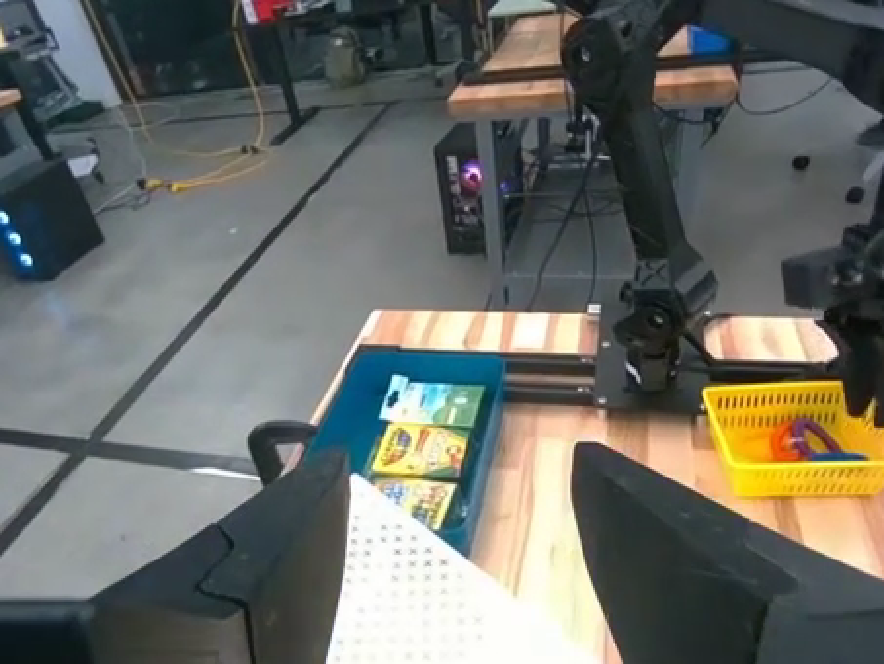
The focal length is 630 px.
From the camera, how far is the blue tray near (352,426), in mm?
741

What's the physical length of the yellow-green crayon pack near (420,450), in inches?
3.9

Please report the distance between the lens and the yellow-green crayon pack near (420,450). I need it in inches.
27.4

